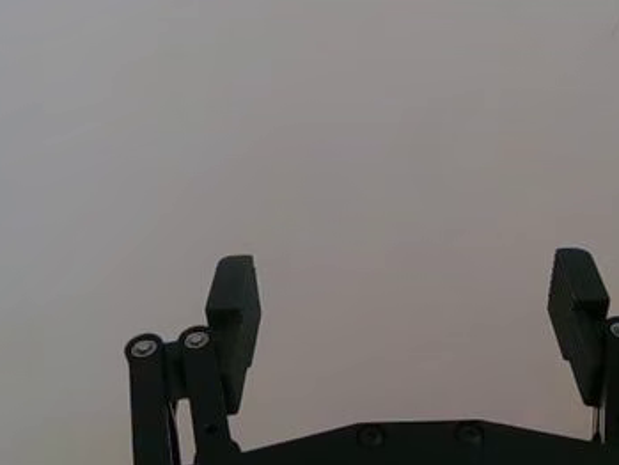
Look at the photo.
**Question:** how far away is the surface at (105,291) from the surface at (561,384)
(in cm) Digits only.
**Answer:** 32.3

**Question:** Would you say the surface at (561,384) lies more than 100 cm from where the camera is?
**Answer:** no

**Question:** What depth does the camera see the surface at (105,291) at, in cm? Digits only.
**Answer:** 40.9

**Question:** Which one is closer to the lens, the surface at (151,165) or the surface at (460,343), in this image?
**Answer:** surface at (151,165)

